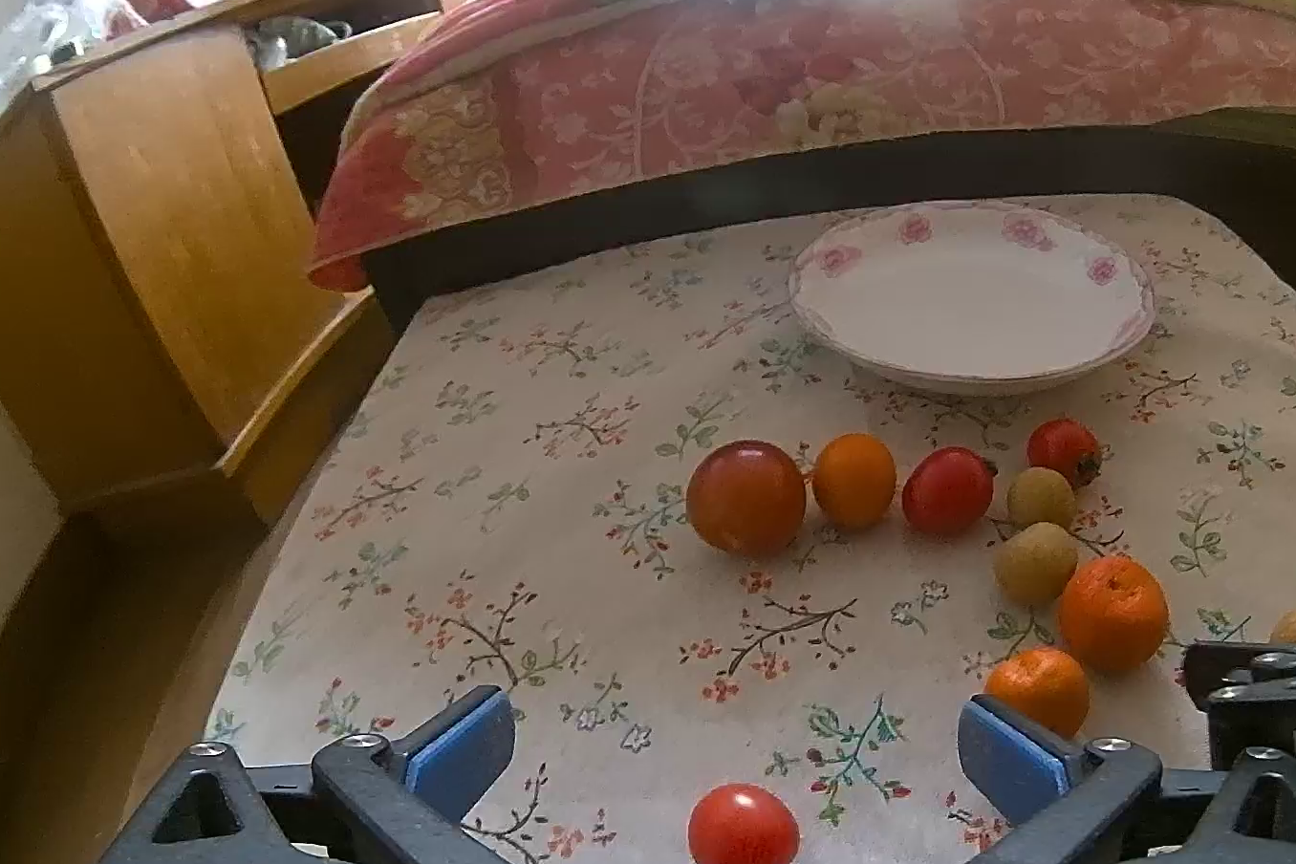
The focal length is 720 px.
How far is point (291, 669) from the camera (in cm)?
25.5
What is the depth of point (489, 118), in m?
0.41
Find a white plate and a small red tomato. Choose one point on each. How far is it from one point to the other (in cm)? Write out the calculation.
White plate: at (968, 297), depth ≈ 35.2 cm
Small red tomato: at (946, 491), depth ≈ 24.7 cm
Difference in the image plane ≈ 12.0 cm
Depth difference = 35.2 - 24.7 = 10.5 cm
Total distance = sqrt(difference in the image plane^2 + depth difference^2) = sqrt(12.0^2 + 10.5^2) = 15.9 cm
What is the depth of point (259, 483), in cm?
73.3
